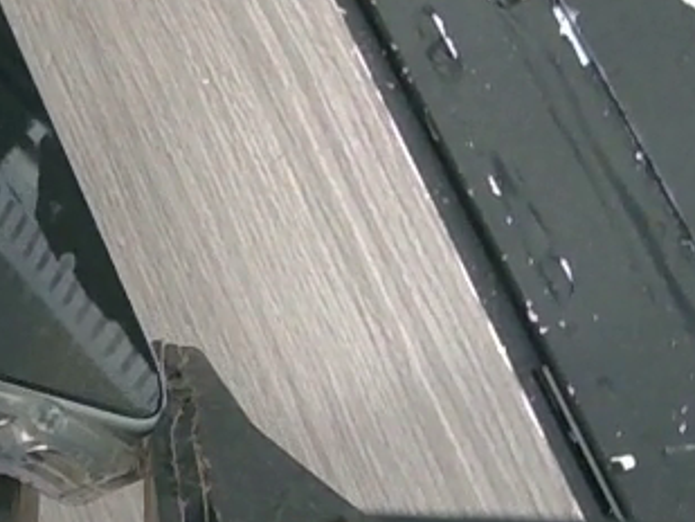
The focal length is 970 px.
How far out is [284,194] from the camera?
37.4 cm

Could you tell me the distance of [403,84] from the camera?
1.262 ft

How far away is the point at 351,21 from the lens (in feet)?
1.289

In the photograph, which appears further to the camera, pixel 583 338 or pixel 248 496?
pixel 583 338

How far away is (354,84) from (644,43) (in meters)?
0.102

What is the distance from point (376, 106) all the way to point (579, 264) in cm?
9.2

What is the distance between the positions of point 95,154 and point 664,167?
207 mm

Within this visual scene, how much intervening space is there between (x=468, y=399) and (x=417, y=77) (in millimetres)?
120

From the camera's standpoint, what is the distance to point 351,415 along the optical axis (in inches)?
14.36

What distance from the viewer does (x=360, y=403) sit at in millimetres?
365

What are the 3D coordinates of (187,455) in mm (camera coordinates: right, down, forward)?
(-17, 21, 102)

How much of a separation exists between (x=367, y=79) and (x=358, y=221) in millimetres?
55

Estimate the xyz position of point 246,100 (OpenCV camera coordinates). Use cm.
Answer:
(-4.0, -6.3, 37.9)

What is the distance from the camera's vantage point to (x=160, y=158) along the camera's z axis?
37.5cm

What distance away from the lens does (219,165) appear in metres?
0.375

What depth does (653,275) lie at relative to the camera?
1.214ft

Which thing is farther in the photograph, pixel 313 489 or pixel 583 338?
pixel 583 338

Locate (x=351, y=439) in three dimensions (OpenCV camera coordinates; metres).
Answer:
(0.000, 0.065, 0.364)

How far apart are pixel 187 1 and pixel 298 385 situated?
157 mm

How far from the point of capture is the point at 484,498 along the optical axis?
362mm
